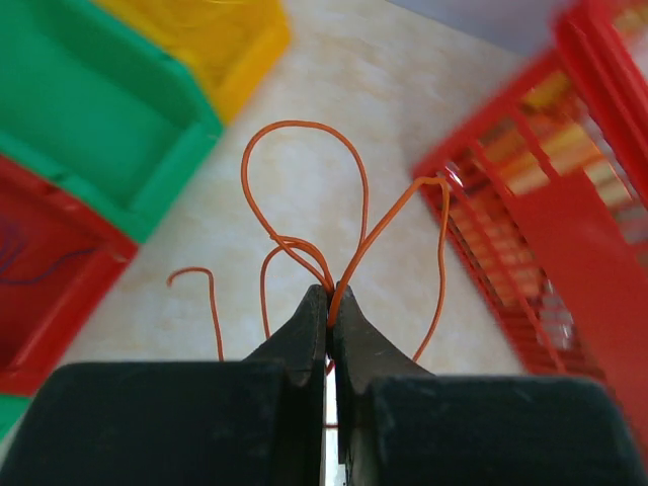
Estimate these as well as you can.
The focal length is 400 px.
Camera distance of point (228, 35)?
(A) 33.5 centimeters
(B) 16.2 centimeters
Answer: (A)
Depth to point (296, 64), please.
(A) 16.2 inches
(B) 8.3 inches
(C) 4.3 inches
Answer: (A)
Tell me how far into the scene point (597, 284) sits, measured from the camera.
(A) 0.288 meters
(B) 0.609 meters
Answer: (A)
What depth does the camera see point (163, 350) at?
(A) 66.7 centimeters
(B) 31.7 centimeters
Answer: (B)
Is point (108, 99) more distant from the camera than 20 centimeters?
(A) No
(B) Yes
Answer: (B)
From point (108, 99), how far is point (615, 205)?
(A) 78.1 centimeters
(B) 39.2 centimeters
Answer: (B)
